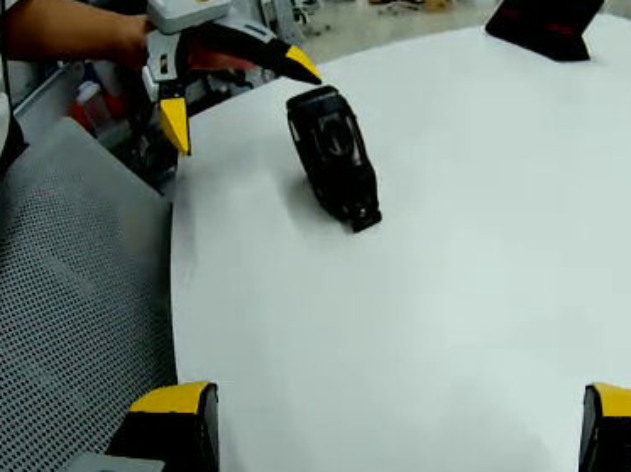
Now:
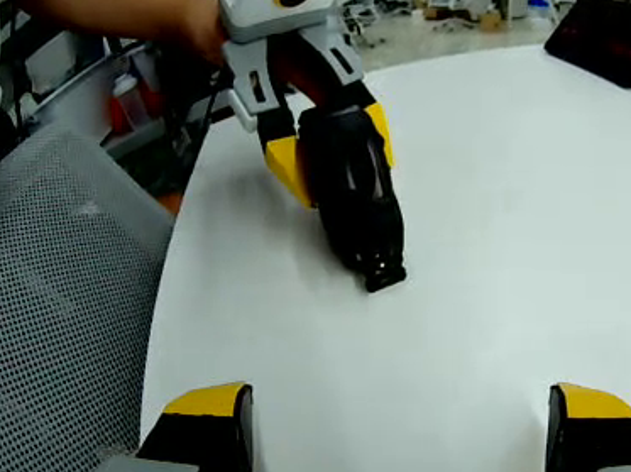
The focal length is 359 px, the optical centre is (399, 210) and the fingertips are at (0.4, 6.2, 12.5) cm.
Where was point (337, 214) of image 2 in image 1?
[327, 175]
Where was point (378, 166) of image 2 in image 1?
[355, 136]
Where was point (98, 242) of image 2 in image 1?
[112, 229]
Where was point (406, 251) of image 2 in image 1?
[380, 203]
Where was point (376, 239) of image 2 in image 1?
[356, 193]
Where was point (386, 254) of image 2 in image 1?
[365, 203]
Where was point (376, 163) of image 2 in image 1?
[354, 133]
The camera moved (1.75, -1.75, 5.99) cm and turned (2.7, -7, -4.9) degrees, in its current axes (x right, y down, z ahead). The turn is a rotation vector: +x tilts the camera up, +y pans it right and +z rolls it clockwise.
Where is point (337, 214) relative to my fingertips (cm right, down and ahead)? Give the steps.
Same point in image 1: (327, 175)
Lens distortion: small
Without the rotation = (327, 175) rotated by (-2.7, 7, 4.9) degrees = (374, 188)
Disparity in x = 374 − 337 = 37 px
Pixels from centre = 374 − 399 = -25 px
Depth = (focal length × move right − pixels from centre × move ahead) ÷ disparity = (359 × 1.75 − (-25) × 5.99) ÷ 37 = (628.25 − (-149.75)) ÷ 37 = 778 ÷ 37 = 21.0 cm
Right of the camera = (x − centre x) × depth ÷ focal length = (337 − 399) × 21.0 ÷ 359 = -3.6 cm
Down from the camera = (y − centre y) × depth ÷ focal length = (214 − 210) × 21.0 ÷ 359 = 0.2 cm
From the fingertips = (right, down, depth) − fingertips = (-3.6, 0.2, 21.0) − (0.4, 6.2, 12.5) = (-4.0, -6.0, 8.5) cm
Would closing now pinch that exact spot? no
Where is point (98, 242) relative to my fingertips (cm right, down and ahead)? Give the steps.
Same point in image 1: (112, 229)
Lens distortion: too large to triangulate
Estimated depth ≈ 21.6 cm
Right of the camera ≈ -24.6 cm
Down from the camera ≈ 2.6 cm
From the fingertips = (right, down, depth) − fingertips = (-24.6, 2.6, 21.6) − (0.4, 6.2, 12.5) = (-25.0, -3.6, 9.1) cm
Would closing now pinch that exact spot? no
